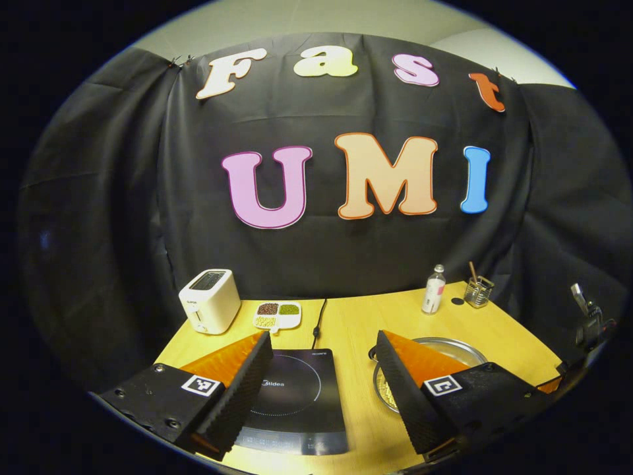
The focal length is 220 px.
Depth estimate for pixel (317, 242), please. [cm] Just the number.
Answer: 73.0
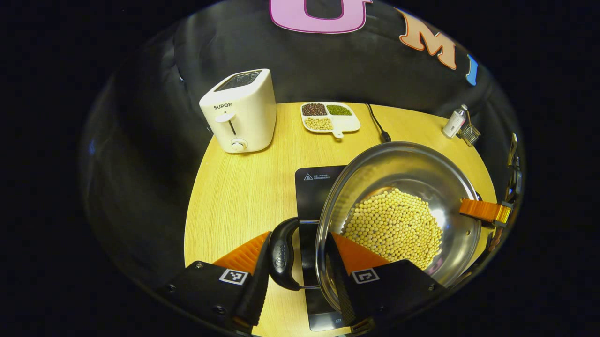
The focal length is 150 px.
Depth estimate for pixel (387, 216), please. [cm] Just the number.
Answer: 17.4
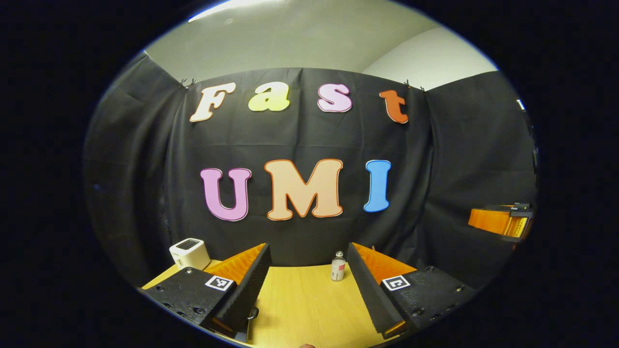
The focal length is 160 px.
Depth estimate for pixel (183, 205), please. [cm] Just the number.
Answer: 68.2
